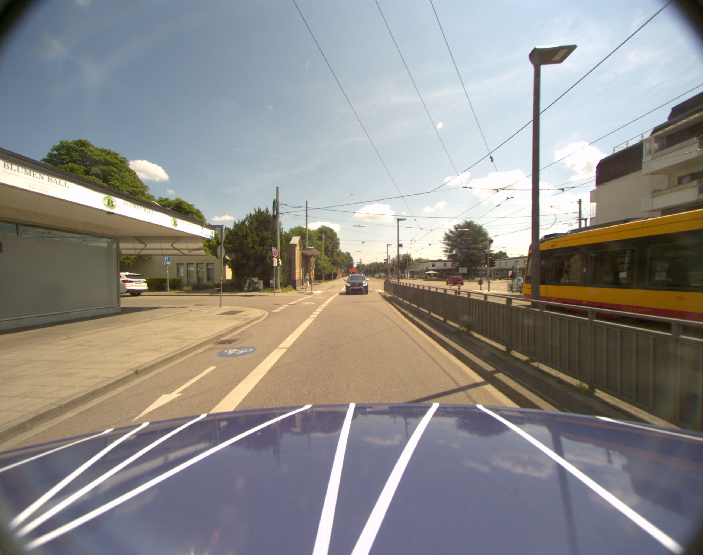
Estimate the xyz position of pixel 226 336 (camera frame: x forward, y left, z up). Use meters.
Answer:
(6.68, 3.41, -1.53)

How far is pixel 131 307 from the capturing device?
11696 mm

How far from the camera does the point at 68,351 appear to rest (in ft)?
16.9

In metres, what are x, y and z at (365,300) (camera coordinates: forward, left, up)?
(14.63, -0.73, -1.22)

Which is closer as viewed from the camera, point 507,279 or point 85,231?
point 85,231

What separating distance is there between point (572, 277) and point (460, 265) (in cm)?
7196

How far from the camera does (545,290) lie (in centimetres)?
1108

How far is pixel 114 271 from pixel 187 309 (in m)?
3.09

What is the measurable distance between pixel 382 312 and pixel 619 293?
25.4ft

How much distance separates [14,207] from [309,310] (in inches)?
340

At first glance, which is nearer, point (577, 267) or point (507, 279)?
point (577, 267)

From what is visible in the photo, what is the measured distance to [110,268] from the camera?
8.58m

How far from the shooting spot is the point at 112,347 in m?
5.41

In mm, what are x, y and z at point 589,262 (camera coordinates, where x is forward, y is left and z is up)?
(8992, -8617, 647)

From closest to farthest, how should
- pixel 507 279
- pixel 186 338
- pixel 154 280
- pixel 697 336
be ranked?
pixel 186 338 → pixel 697 336 → pixel 154 280 → pixel 507 279

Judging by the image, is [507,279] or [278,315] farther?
[507,279]

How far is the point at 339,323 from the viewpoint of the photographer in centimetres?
840

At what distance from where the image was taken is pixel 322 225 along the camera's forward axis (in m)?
62.4

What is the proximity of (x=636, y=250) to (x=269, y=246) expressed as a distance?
66.1 feet

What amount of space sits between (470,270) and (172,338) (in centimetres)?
8317

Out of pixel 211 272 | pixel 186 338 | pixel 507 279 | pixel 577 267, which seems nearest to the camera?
pixel 186 338

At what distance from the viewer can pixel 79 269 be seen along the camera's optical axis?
7.60 meters

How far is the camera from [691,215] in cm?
660
